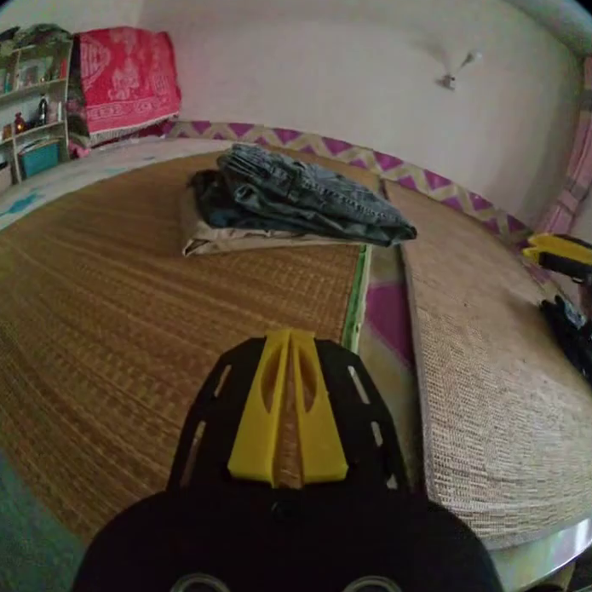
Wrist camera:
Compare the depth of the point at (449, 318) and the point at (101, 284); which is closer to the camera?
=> The point at (101, 284)
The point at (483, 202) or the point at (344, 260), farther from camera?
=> The point at (483, 202)
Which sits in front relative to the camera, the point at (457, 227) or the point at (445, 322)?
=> The point at (445, 322)
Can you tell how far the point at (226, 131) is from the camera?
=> About 175.1 cm
